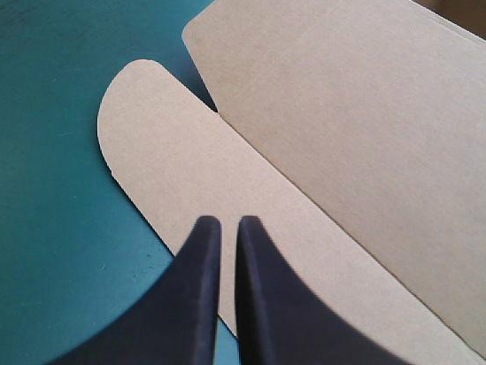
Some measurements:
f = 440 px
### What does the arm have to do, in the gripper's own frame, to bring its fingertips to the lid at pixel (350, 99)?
9.8 centimetres right / 2.6 centimetres down / 23.1 centimetres forward

